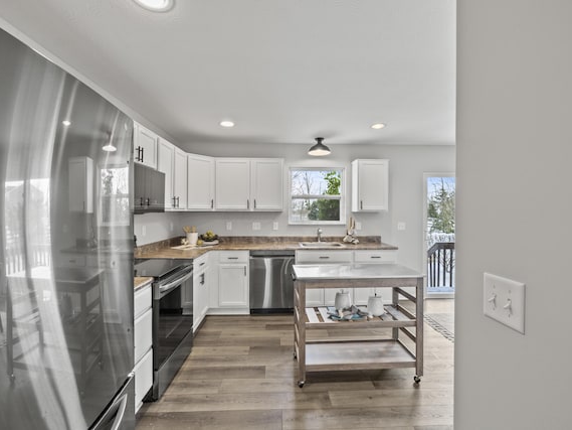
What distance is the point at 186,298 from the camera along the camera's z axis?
106 inches

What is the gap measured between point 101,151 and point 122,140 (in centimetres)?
19

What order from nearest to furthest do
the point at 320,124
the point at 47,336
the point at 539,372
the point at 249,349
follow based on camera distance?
1. the point at 539,372
2. the point at 47,336
3. the point at 249,349
4. the point at 320,124

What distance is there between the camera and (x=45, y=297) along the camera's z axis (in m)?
0.74

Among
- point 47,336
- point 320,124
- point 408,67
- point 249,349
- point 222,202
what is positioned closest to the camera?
point 47,336

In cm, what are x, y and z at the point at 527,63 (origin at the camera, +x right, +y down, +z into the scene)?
(52, -33, 62)

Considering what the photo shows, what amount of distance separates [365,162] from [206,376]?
344cm

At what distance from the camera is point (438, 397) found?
7.01ft

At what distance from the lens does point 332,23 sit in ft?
5.49

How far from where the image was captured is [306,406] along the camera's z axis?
6.64 ft

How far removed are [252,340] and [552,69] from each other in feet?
10.2

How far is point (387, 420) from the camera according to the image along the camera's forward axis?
1.89 meters

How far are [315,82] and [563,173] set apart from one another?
2159mm

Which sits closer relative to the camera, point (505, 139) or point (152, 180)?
point (505, 139)

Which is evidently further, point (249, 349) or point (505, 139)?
point (249, 349)

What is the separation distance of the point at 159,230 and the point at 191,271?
1.22m

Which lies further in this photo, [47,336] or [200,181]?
[200,181]

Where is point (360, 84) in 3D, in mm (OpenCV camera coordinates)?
(633, -1112, 2458)

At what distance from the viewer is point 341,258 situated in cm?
401

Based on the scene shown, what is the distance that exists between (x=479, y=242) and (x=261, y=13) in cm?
157

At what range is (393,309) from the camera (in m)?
2.64

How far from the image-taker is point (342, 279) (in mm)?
2228

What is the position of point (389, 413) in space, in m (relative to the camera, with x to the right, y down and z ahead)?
(0.70, 1.34, 1.96)
